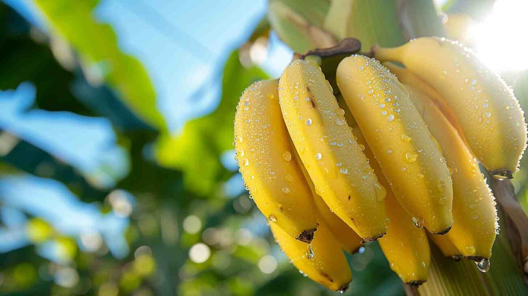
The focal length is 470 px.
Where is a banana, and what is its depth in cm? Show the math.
Pixel: (331, 150)
Endpoints: (288, 66), (375, 238)
Size in pixels = √((375 − 288)² + (238 − 66)²) = 193 px
True size ≈ 12.5 cm
Depth = focal length × true size ÷ size in pixels = 470 × 12.5 ÷ 193 = 30.4 cm
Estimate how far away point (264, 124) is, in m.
0.329
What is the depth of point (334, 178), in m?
0.297
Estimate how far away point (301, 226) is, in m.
0.309
